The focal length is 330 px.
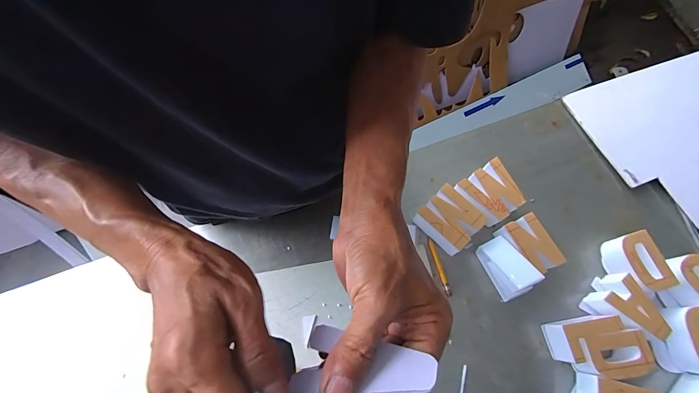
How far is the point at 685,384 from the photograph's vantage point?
1.481ft

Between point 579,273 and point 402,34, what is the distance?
47.0cm

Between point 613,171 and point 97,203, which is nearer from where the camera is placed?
point 97,203

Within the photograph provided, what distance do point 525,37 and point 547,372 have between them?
5.271ft

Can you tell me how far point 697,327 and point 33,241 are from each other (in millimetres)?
1738

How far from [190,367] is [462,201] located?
1.411ft

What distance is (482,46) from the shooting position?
137.9 cm

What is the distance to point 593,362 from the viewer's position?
1.378 feet

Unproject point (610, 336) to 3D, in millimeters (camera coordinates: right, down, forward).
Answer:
(348, 186, 435)

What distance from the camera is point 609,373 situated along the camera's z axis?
1.355 feet

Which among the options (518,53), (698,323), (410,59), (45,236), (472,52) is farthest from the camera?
(518,53)

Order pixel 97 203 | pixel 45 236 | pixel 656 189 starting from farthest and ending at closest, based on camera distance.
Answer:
pixel 45 236 → pixel 656 189 → pixel 97 203

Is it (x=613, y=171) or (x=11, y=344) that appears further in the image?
(x=613, y=171)

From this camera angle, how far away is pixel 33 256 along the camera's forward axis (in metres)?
1.234

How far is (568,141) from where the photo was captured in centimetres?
58.1

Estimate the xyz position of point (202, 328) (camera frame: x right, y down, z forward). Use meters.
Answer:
(-0.076, 0.068, 0.169)

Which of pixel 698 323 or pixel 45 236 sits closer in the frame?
pixel 698 323

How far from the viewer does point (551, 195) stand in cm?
56.1

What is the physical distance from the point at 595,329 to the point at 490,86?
124.6cm

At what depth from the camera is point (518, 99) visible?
5.613 feet

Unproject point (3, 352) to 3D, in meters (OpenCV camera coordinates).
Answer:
(-0.479, 0.216, 0.452)

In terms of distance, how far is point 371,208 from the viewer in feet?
0.755

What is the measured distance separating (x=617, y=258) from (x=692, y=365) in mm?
163
